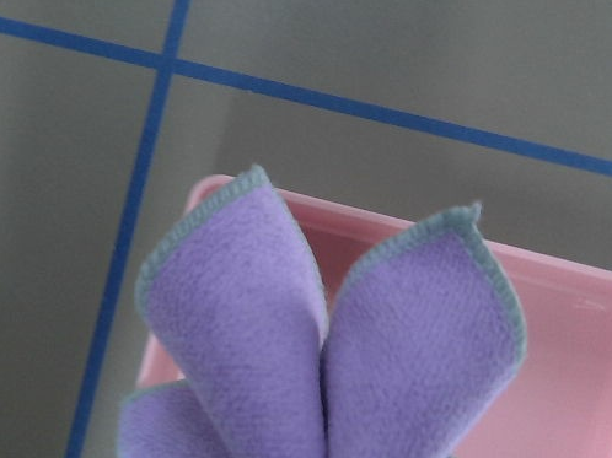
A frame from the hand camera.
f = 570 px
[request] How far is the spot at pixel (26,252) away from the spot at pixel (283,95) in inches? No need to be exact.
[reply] 7 in
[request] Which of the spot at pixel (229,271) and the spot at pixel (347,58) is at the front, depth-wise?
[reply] the spot at pixel (229,271)
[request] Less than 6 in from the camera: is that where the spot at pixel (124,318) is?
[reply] no
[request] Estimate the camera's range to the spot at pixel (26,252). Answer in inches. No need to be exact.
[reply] 14 in
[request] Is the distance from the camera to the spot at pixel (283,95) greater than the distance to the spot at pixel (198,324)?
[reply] yes
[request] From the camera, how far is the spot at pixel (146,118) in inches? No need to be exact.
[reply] 14 in
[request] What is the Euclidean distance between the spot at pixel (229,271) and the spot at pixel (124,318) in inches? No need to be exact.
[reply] 11 in
